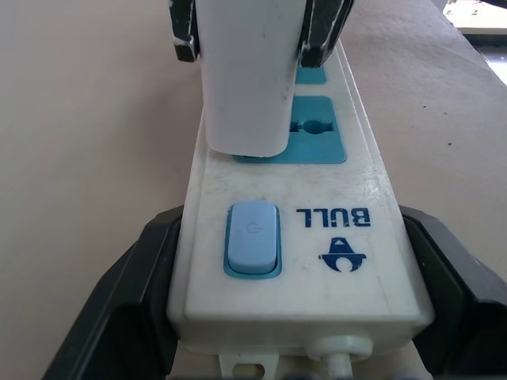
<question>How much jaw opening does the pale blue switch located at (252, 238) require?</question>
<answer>about 1.1 centimetres</answer>
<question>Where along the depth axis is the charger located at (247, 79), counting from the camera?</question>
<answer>about 7.5 centimetres</answer>
